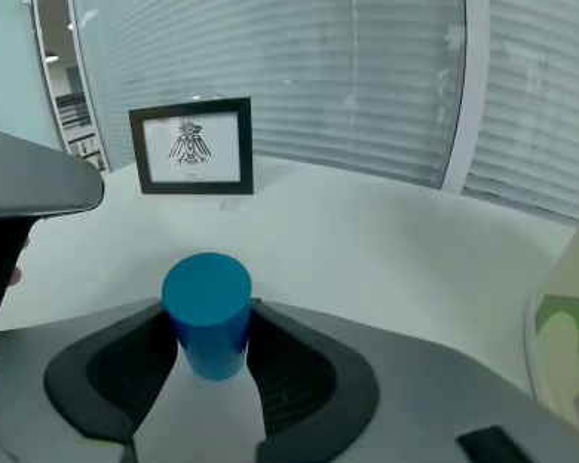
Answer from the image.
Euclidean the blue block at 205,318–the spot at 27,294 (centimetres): 19.6
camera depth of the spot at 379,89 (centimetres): 29.0
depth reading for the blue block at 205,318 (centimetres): 7.8
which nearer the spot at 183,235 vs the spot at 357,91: spot at 183,235
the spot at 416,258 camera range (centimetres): 20.3
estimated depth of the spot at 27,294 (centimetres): 11.2
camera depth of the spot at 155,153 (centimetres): 22.4
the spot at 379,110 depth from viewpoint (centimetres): 30.8
